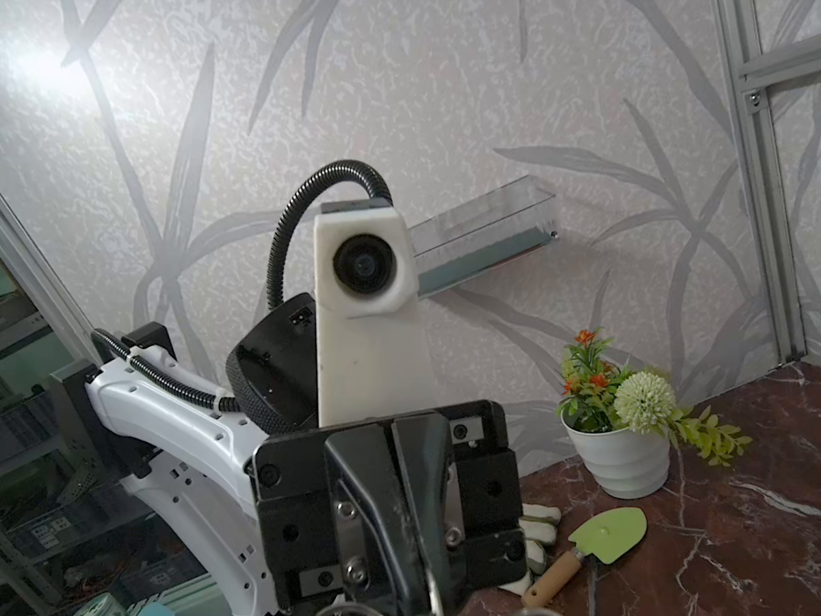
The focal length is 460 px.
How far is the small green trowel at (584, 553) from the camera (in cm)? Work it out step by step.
Physical size ≈ 18.7 cm
Opposite edges: (522, 600), (641, 510)
Apparent size = sqrt((641 - 522)^2 + (600 - 510)^2) = 149 px
Distance = focal length * physical size / apparent size = 460 * 18.7 / 149 = 57.7 cm
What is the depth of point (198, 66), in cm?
62.4
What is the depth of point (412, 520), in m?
0.124
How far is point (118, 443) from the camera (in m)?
0.397
